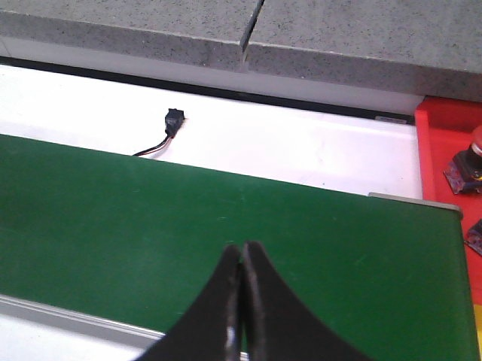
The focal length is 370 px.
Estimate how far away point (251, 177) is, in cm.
34.0
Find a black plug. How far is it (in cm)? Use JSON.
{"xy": [175, 118], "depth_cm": 47.1}
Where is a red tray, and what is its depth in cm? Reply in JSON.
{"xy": [446, 122], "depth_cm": 45.3}
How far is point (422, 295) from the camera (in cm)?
27.4
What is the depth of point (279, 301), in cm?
7.9
